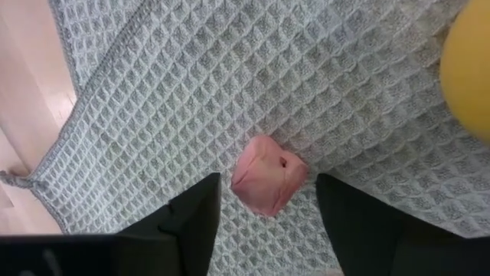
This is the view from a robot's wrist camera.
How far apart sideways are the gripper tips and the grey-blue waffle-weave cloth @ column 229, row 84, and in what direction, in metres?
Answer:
0.018 metres to the left
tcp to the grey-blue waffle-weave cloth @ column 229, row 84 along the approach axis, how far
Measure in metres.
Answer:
0.009 metres
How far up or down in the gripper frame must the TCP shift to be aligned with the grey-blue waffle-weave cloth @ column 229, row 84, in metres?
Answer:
0.042 metres up
